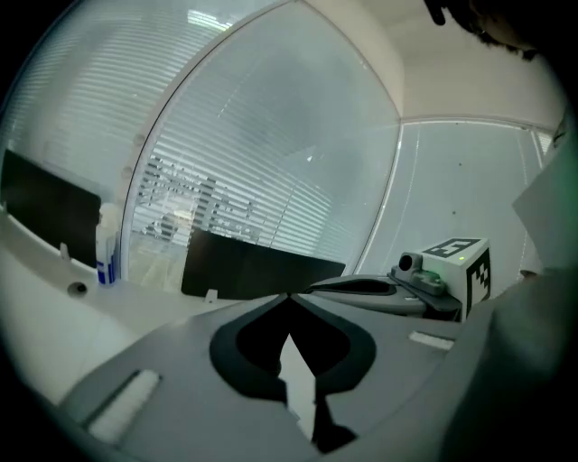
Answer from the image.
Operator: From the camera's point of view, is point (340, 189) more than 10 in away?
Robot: Yes.
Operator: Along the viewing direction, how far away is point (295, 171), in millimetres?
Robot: Approximately 503 mm.
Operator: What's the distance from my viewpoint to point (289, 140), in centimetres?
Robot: Approximately 45.2 cm.
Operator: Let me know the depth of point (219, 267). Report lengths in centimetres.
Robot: Approximately 42.1 cm.
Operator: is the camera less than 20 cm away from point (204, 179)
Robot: No.
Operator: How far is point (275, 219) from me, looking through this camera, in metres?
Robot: Approximately 0.523 m.
